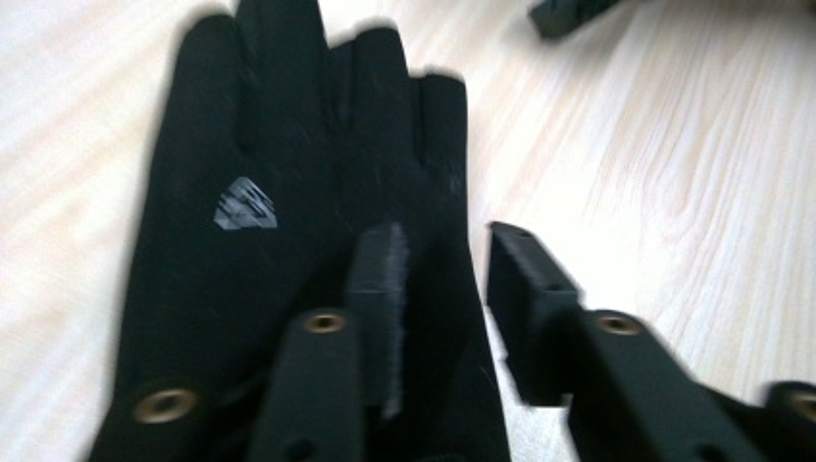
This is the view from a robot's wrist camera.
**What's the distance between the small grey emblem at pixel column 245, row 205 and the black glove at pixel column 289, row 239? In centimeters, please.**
Around 1.9 centimeters

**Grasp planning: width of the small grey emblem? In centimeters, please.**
Around 1.6 centimeters

